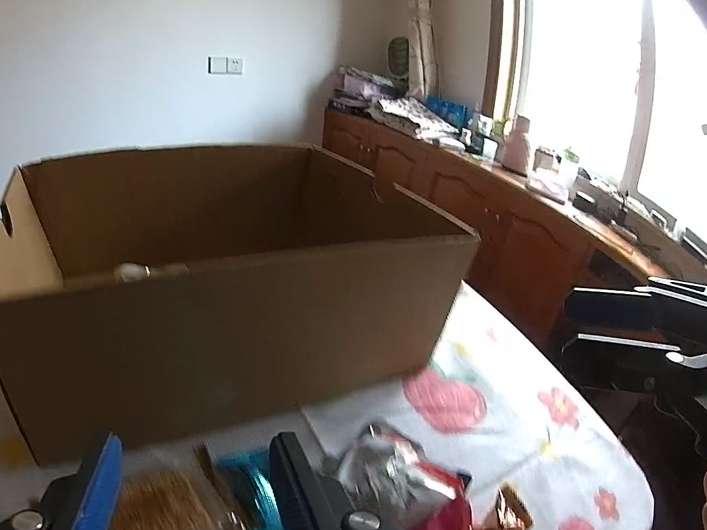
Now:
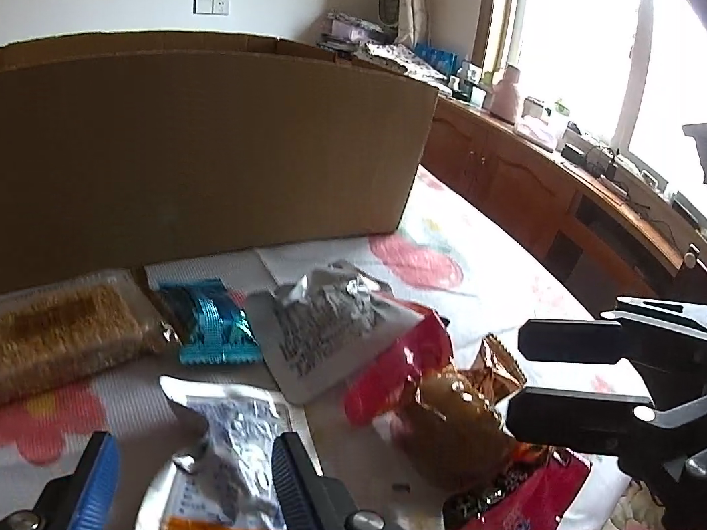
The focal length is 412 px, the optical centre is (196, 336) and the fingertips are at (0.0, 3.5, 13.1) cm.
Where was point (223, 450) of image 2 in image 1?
out of view
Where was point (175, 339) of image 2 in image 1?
[240, 526]
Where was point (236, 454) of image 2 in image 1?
out of view
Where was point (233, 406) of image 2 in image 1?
out of view
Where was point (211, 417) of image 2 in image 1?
out of view
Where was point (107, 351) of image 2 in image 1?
out of view
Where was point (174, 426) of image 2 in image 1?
out of view
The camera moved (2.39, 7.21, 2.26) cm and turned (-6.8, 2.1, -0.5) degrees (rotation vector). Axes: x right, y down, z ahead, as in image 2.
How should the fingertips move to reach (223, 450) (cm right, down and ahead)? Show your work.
Same point in image 1: out of view, so can't triangulate
Depth ≈ 13.4 cm
Right of the camera = (x − centre x) × depth ÷ focal length = (223 − 196) × 13.4 ÷ 412 = 0.9 cm
Down from the camera = (y − centre y) × depth ÷ focal length = (450 − 336) × 13.4 ÷ 412 = 3.7 cm
From the fingertips = (right, down, depth) − fingertips = (0.9, 3.7, 13.4) − (0.0, 3.5, 13.1) = (0.9, 0.2, 0.3) cm
Would the fingertips close on that exact spot? yes
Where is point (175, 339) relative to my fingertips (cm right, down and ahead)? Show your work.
Same point in image 1: (240, 526)
Lens distortion: too large to triangulate
Depth ≈ 17.7 cm
Right of the camera = (x − centre x) × depth ÷ focal length = (175 − 196) × 17.7 ÷ 412 = -0.9 cm
Down from the camera = (y − centre y) × depth ÷ focal length = (339 − 336) × 17.7 ÷ 412 = 0.1 cm
From the fingertips = (right, down, depth) − fingertips = (-0.9, 0.1, 17.7) − (0.0, 3.5, 13.1) = (-0.9, -3.4, 4.6) cm
Would the fingertips close on that exact spot? no
